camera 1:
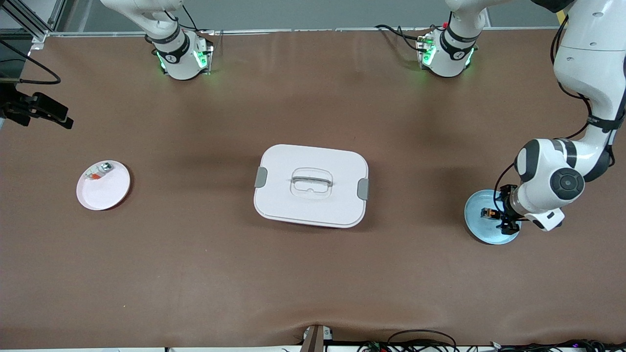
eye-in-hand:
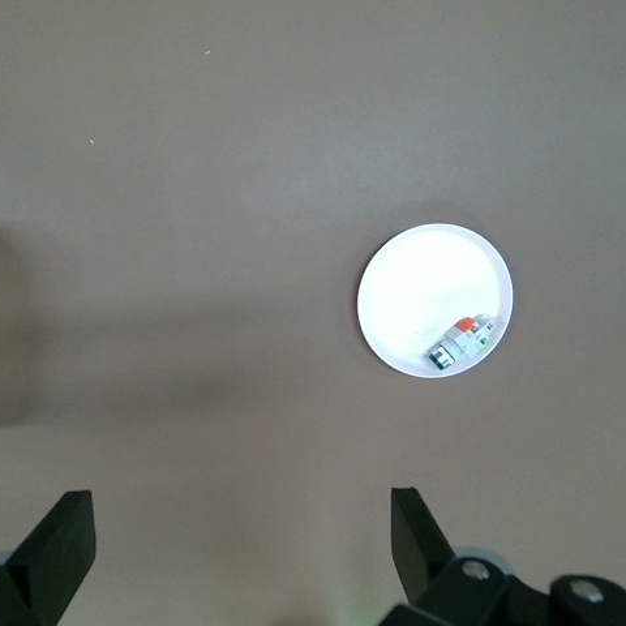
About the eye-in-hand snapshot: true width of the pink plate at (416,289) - 18.9 cm.
